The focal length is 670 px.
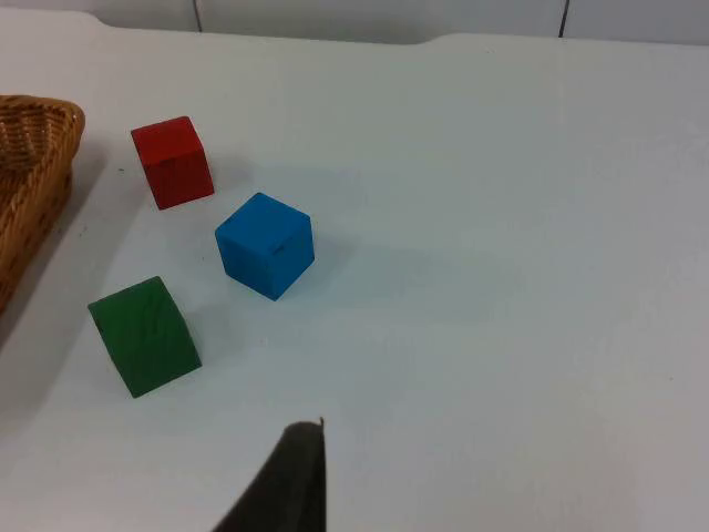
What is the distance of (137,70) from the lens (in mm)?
706

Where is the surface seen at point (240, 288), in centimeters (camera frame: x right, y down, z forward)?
(-8.5, 0.3, 51.1)

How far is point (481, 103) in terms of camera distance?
0.65 m

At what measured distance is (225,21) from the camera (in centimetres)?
77.2

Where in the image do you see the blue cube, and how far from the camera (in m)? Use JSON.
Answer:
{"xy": [267, 245], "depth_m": 0.471}

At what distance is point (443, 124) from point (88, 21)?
0.44 metres

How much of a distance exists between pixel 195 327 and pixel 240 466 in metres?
0.12

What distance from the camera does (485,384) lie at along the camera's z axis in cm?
44.9

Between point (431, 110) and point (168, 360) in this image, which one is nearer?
point (168, 360)

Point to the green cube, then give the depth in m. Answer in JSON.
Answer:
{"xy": [145, 336], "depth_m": 0.424}

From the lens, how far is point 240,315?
0.49 m

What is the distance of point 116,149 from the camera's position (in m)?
0.62

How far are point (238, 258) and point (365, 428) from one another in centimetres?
15.5

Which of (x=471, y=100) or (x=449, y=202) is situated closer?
(x=449, y=202)

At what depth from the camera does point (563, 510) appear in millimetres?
393

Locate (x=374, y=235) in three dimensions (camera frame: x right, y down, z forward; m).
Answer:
(0.018, -0.040, 0.542)

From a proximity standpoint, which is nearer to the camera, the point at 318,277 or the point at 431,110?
the point at 318,277

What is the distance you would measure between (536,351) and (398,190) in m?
0.19

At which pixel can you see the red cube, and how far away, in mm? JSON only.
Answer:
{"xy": [172, 163], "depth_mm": 541}

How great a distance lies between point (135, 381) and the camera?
0.44 meters
